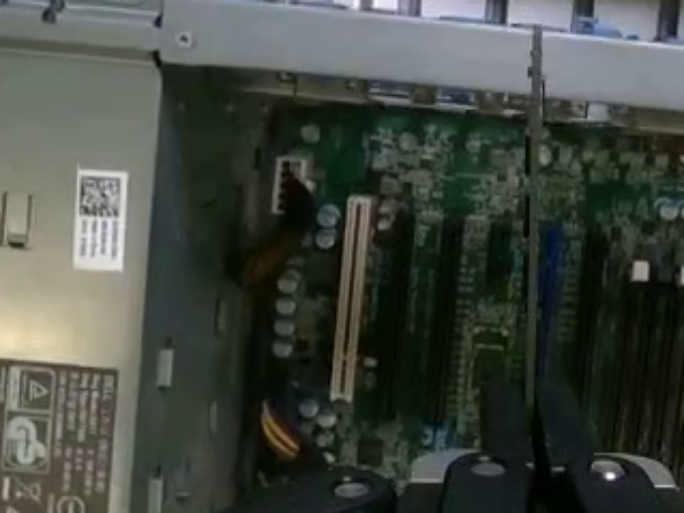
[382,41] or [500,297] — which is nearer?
[382,41]

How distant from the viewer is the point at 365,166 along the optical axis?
36.5cm

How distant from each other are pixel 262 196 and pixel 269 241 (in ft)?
0.20

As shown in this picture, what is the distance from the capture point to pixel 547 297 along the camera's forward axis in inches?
14.34

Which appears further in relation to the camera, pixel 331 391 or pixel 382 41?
pixel 331 391

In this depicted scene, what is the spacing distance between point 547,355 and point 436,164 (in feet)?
0.31

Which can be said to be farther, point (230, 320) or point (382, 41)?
point (230, 320)

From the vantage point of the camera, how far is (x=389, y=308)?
0.37 m

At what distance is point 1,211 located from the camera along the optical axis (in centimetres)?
22.8

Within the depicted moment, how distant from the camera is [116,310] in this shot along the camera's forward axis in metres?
0.23

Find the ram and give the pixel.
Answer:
[537, 183]

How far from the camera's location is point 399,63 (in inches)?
8.20

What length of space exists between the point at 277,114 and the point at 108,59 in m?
0.15

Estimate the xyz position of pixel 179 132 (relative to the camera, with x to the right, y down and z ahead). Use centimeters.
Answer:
(-4.5, -3.5, 23.9)

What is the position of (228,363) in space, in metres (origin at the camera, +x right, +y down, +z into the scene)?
(-0.043, 0.041, 0.347)

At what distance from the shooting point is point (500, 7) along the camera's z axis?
0.37 metres

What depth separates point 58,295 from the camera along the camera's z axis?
23.1cm

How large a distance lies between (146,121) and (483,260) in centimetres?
18.6
